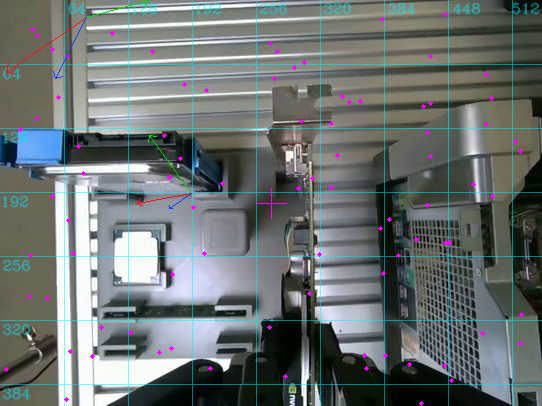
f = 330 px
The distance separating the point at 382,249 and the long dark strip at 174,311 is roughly 21 cm.
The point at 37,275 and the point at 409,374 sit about 142 cm from each other.
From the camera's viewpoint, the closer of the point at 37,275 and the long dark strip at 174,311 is the long dark strip at 174,311.
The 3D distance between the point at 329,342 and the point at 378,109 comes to 29 cm.
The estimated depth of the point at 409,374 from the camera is 10 cm.
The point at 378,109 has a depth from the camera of 36 cm.
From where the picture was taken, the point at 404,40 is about 36 cm away.
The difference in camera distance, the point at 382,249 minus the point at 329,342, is 21 cm.
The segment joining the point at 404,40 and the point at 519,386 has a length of 33 cm.
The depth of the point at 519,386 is 17 cm.
